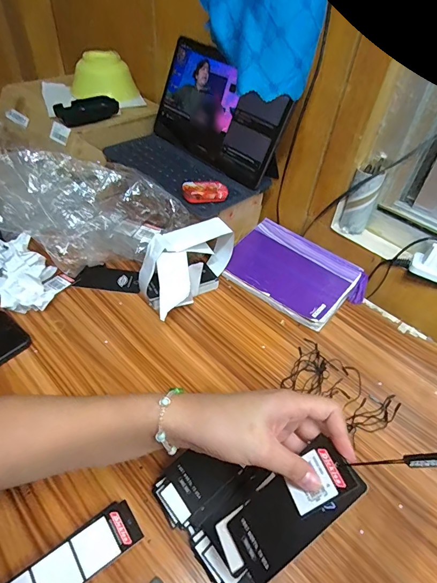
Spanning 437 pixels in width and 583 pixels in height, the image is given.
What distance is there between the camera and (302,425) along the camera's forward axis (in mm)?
291

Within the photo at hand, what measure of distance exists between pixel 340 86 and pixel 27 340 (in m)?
0.546

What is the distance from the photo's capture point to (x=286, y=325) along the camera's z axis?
53.8cm

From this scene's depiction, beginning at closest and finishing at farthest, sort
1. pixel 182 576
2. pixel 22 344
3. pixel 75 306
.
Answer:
pixel 182 576 → pixel 22 344 → pixel 75 306

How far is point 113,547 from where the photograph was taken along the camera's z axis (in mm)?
316

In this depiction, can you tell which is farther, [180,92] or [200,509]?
[180,92]

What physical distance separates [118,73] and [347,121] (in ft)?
1.576

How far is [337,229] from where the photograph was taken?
0.613 meters

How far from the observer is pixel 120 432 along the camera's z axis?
0.882ft

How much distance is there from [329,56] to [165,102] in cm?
31.8

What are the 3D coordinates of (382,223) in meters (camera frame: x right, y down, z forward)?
(0.287, -0.120, 0.631)

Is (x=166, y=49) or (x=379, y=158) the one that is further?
(x=166, y=49)

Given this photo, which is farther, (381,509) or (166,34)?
(166,34)

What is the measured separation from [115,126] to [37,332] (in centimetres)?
40.3

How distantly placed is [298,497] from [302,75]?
449mm

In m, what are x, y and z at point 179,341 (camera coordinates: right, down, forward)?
(-0.055, 0.070, 0.511)

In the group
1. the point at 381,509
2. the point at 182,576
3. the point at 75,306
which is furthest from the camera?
the point at 75,306

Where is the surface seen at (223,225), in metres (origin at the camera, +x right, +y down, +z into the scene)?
(0.008, -0.101, 0.550)

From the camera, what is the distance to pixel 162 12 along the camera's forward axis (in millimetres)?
664

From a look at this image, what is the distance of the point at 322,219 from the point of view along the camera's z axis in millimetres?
608

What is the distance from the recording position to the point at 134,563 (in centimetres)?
32.5

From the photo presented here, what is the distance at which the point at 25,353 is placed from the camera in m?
0.468

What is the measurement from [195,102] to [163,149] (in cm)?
9.8
